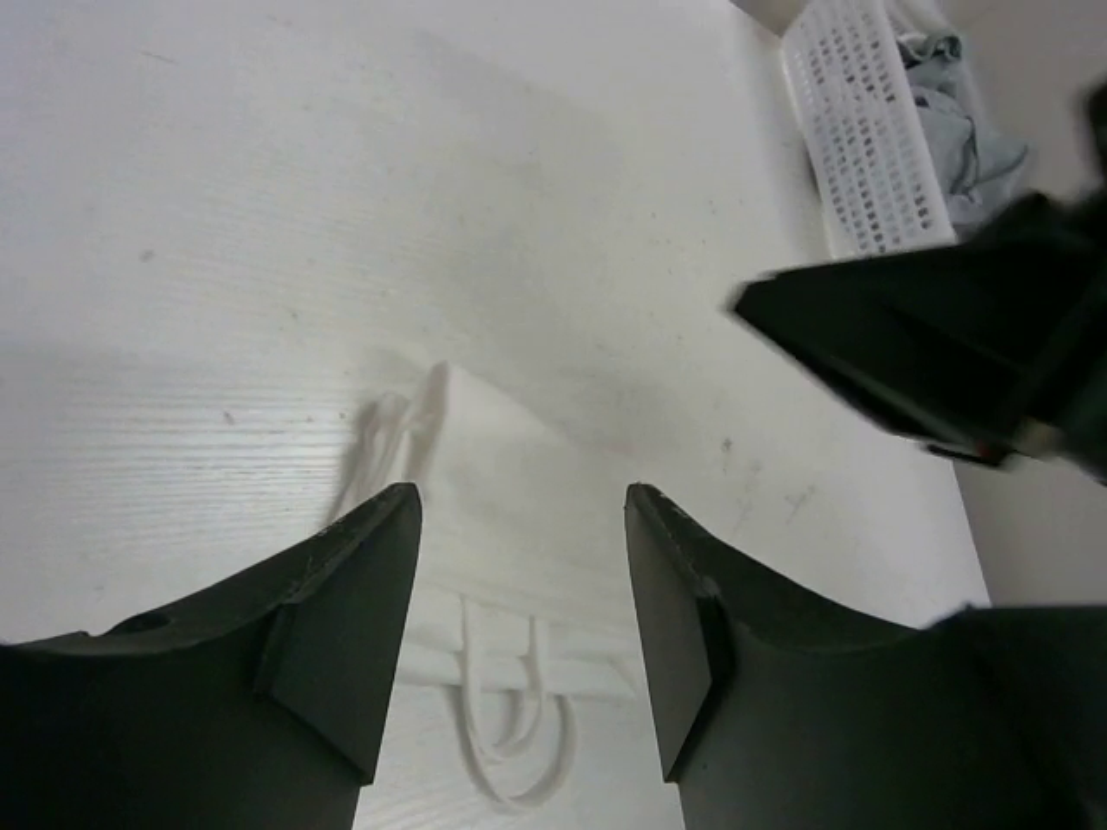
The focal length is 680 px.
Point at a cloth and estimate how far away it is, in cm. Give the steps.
Pixel: (521, 609)
Endpoints: (434, 367), (575, 747)
Size in the image = √((575 - 434)² + (747 - 367)²) = 405 px
Real size ≈ 18.3 cm
Distance from the camera = focal length · real size / size in the image = 680 · 18.3 / 405 = 30.7 cm
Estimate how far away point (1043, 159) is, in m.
0.679
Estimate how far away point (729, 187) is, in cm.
52.8
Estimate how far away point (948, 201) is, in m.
0.689
